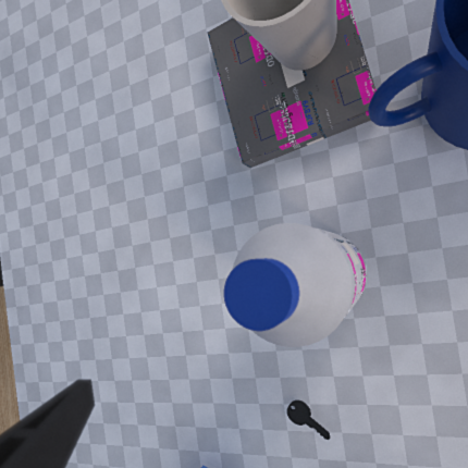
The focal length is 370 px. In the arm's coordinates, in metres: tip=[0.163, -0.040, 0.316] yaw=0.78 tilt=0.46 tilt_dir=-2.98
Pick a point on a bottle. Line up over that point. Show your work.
Bottle: pixel (276, 286)
Spot straight below the gripper: (363, 292)
Offset right in the image ≈ -0.022 m
Offset up in the image ≈ 0.018 m
Image right, in the arm's axes = (cos(yaw), sin(yaw)) = (cos(0.78), sin(0.78)) = (0.711, 0.703)
Image up, in the arm's axes = (-sin(yaw), cos(yaw)) = (-0.703, 0.711)
Move = offset right × image right + offset up × image up = -0.022 × (0.711, 0.703) + 0.018 × (-0.703, 0.711) = (-0.028, -0.003) m
Goal = tip + move = (0.163, -0.040) + (-0.028, -0.003) = (0.135, -0.043) m
Length of the move = √((-0.028)² + (-0.003)²) = 0.028 m
Lined up before moving (within 0.02 m)? 0.028 ≥ 0.02, so no
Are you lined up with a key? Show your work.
Key: pixel (305, 417)
Spot straight below the gripper: (363, 292)
Offset right in the image ≈ -0.045 m
Offset up in the image ≈ -0.103 m
Image right, in the arm's axes = (cos(yaw), sin(yaw)) = (cos(0.78), sin(0.78)) = (0.711, 0.703)
Image up, in the arm's axes = (-sin(yaw), cos(yaw)) = (-0.703, 0.711)
Move = offset right × image right + offset up × image up = -0.045 × (0.711, 0.703) + (-0.103) × (-0.703, 0.711) = (0.040, -0.105) m
Goal = tip + move = (0.163, -0.040) + (0.040, -0.105) = (0.203, -0.145) m
Length of the move = √(0.040² + (-0.105)²) = 0.112 m
Lined up (within 0.02 m)? 0.112 ≥ 0.02, so no
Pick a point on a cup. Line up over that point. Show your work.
Cup: pixel (292, 31)
Spot straight below the gripper: (363, 292)
Offset right in the image ≈ -0.034 m
Offset up in the image ≈ 0.160 m
Image right, in the arm's axes = (cos(yaw), sin(yaw)) = (cos(0.78), sin(0.78)) = (0.711, 0.703)
Image up, in the arm's axes = (-sin(yaw), cos(yaw)) = (-0.703, 0.711)
Move = offset right × image right + offset up × image up = -0.034 × (0.711, 0.703) + 0.160 × (-0.703, 0.711) = (-0.137, 0.090) m
Goal = tip + move = (0.163, -0.040) + (-0.137, 0.090) = (0.026, 0.050) m
Length of the move = √((-0.137)² + 0.090²) = 0.164 m
Lined up before moving (within 0.02 m)? 0.164 ≥ 0.02, so no
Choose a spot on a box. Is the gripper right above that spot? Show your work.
Box: pixel (290, 97)
Spot straight below the gripper: (363, 292)
Offset right in the image ≈ -0.052 m
Offset up in the image ≈ 0.149 m
Image right, in the arm's axes = (cos(yaw), sin(yaw)) = (cos(0.78), sin(0.78)) = (0.711, 0.703)
Image up, in the arm's axes = (-sin(yaw), cos(yaw)) = (-0.703, 0.711)
Move = offset right × image right + offset up × image up = -0.052 × (0.711, 0.703) + 0.149 × (-0.703, 0.711) = (-0.142, 0.069) m
Goal = tip + move = (0.163, -0.040) + (-0.142, 0.069) = (0.021, 0.029) m
Length of the move = √((-0.142)² + 0.069²) = 0.158 m
Lined up (within 0.02 m)? 0.158 ≥ 0.02, so no
